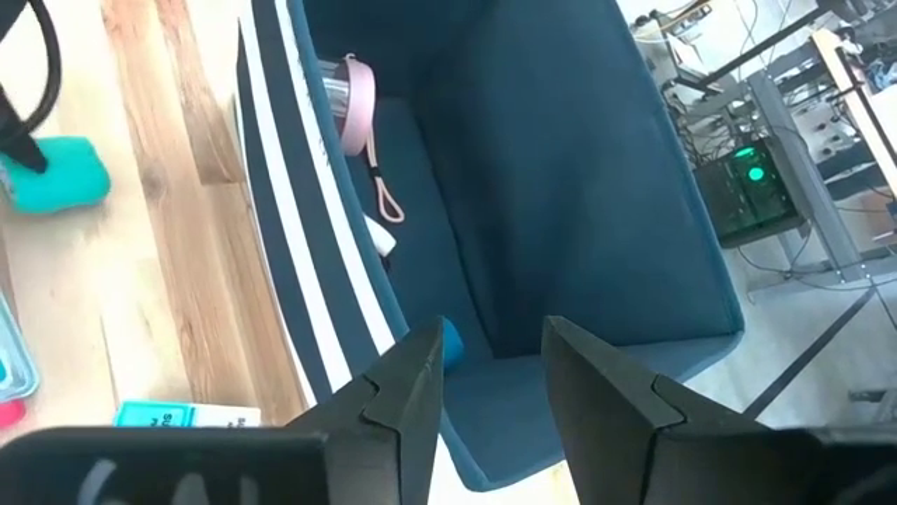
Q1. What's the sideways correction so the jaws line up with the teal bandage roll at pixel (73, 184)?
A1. Left: 11 inches

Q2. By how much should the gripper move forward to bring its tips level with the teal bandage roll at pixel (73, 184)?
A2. Around 9 inches

